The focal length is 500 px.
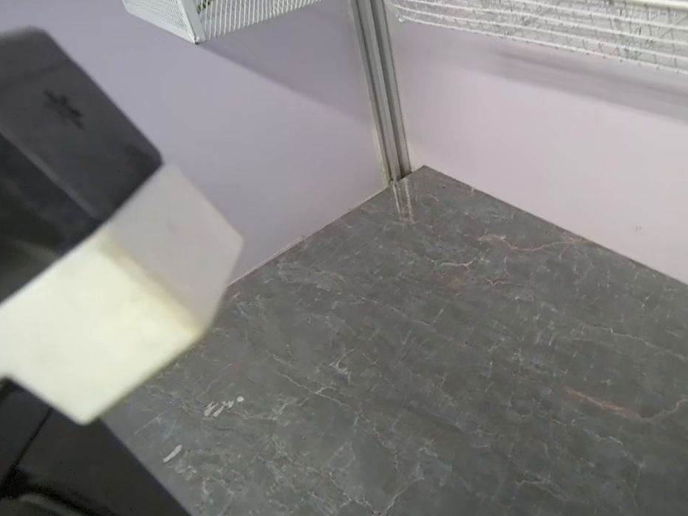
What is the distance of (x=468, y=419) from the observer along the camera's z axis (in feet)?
1.426

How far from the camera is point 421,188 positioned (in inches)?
29.11

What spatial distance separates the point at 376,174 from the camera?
0.790 metres

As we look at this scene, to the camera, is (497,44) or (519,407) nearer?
(519,407)

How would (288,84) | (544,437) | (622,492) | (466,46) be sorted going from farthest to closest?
1. (288,84)
2. (466,46)
3. (544,437)
4. (622,492)

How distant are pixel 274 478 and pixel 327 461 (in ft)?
0.153

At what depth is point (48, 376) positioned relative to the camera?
0.242ft

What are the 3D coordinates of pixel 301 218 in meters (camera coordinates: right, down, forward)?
(-0.051, -0.050, 0.729)

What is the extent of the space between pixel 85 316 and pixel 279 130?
2.054 feet

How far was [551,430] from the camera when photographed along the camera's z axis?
15.82 inches

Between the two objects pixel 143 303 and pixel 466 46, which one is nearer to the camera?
pixel 143 303

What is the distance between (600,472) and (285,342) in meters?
0.347

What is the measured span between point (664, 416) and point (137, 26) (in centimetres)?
60.9

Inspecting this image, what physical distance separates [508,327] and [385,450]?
0.176m

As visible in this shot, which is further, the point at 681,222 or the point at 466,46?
the point at 466,46

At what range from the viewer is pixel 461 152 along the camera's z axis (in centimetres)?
69.0

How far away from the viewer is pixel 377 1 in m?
0.680

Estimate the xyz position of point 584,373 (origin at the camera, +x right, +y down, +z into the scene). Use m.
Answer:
(0.230, 0.103, 0.432)

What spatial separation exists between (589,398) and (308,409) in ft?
0.877

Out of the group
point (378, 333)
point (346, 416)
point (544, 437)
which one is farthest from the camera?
point (378, 333)

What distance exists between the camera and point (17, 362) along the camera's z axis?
0.073 metres

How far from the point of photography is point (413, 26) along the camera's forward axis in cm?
66.0

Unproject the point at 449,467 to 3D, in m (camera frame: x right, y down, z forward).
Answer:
(0.091, 0.167, 0.406)
